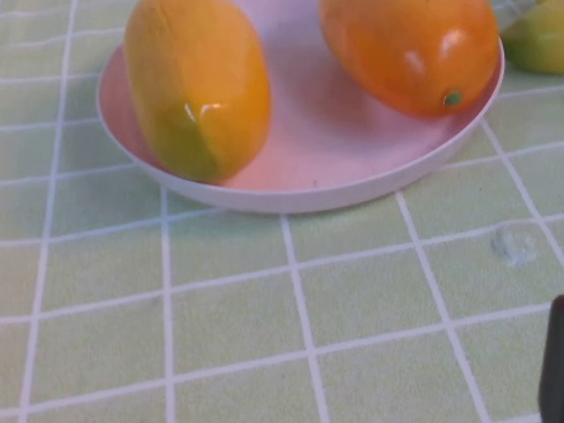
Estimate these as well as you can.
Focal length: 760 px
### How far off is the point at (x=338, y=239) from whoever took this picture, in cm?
31.3

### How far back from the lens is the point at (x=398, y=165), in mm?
337

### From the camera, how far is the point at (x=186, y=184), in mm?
315

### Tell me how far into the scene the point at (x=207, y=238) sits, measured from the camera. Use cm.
32.4

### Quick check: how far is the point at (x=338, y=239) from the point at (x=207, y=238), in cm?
5.5

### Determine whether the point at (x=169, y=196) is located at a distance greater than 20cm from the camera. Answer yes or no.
Yes.

